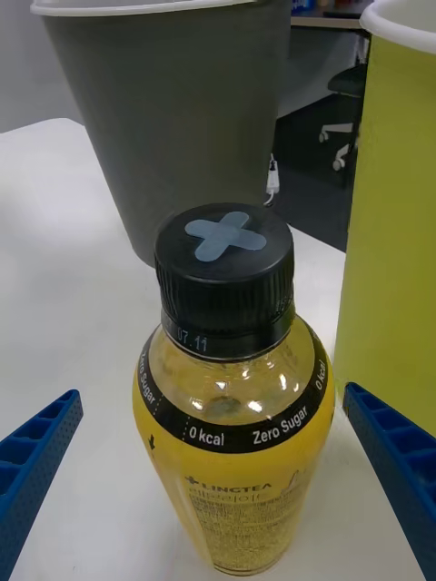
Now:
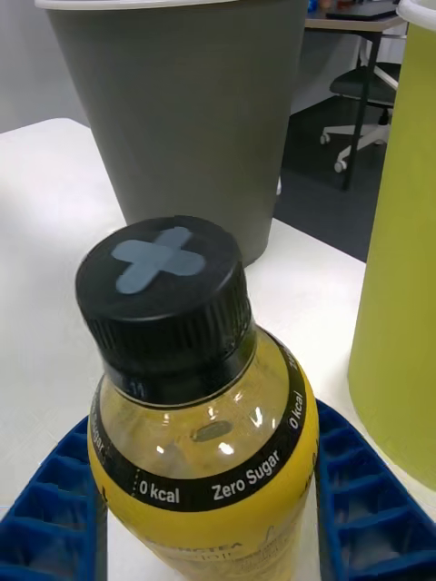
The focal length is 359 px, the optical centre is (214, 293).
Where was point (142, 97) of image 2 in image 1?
[135, 99]
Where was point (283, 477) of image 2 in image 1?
moved
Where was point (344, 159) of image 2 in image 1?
[342, 157]
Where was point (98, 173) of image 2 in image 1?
[96, 173]
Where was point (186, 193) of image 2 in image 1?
[180, 192]
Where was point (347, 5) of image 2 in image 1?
[344, 4]
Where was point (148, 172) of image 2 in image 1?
[143, 171]
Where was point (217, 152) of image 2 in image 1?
[209, 152]
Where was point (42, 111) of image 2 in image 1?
[41, 111]
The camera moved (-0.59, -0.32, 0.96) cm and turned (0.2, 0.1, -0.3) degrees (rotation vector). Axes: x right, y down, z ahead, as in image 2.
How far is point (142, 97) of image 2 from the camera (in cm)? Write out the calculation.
Match in image 1: (135, 99)
Lens distortion: small
Without the rotation = (135, 99) rotated by (-0.2, -0.1, 0.3) degrees = (136, 100)
Shift in x = 136 - 142 = -6 px, too small to triangulate
Estimated depth ~ 23.8 cm
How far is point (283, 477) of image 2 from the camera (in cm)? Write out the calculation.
Match in image 1: it moved, so can't triangulate
Estimated depth ~ 9.1 cm
